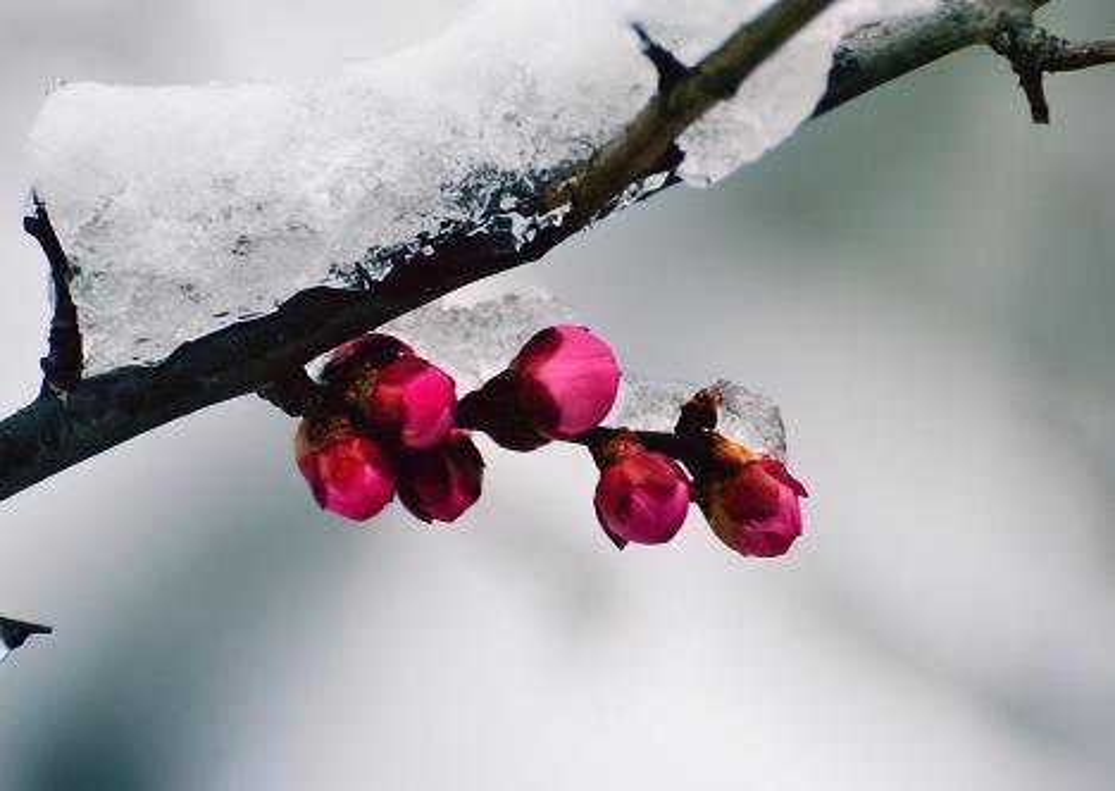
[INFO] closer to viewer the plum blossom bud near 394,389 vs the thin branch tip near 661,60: The thin branch tip
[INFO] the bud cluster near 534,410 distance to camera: 19.8cm
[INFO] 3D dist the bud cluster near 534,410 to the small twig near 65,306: 4.2cm
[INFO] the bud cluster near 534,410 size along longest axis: 4.4cm
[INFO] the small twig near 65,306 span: 1.6cm
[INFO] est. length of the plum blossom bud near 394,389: 1.2cm
